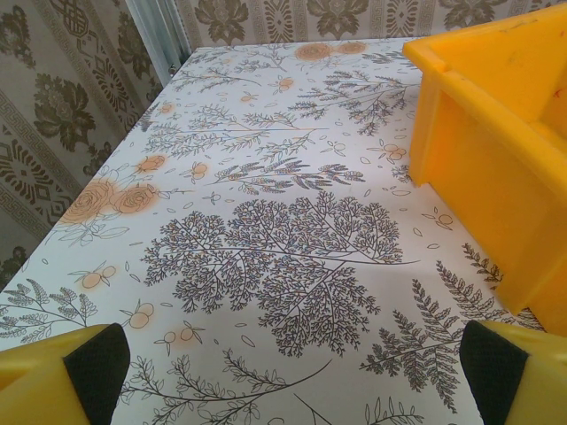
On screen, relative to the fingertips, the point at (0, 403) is lower.
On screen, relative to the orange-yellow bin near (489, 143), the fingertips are lower.
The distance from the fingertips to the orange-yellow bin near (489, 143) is 12 centimeters.
